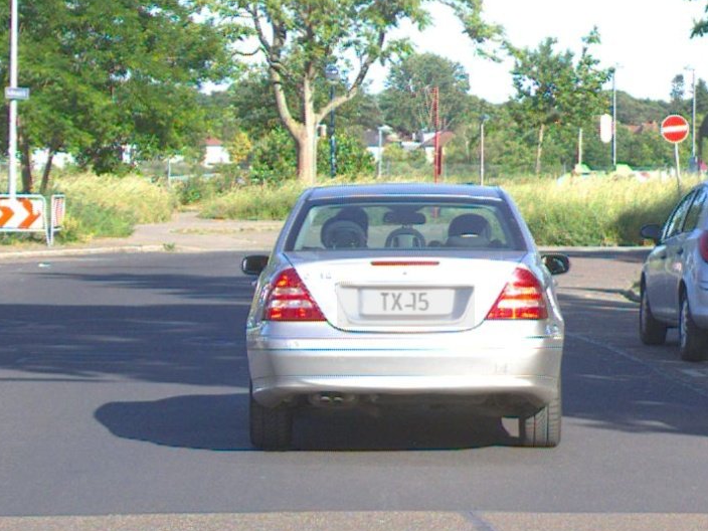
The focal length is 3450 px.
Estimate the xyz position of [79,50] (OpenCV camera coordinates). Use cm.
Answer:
(-550, -429, 6952)

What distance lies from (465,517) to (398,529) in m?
0.72

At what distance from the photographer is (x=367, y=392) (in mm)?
17340

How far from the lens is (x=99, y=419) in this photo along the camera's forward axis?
2168cm

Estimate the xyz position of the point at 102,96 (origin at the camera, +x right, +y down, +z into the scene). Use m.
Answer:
(-5.25, -3.51, 72.13)

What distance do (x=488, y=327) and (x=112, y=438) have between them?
3.40m

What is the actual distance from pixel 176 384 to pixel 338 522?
368 inches

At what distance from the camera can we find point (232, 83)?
72504 millimetres

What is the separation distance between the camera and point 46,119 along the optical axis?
72.5 m

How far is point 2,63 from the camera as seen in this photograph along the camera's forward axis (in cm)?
7479

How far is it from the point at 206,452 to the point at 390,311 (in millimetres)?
2127

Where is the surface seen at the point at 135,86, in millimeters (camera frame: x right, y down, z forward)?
(-4503, -3650, 71109)

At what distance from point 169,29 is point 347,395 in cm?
5306

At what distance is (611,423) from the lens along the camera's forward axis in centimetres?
2082

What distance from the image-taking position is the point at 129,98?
6944 centimetres

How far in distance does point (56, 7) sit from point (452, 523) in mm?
58535

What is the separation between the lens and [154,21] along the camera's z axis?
232 ft

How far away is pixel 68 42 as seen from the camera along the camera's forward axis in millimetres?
70670
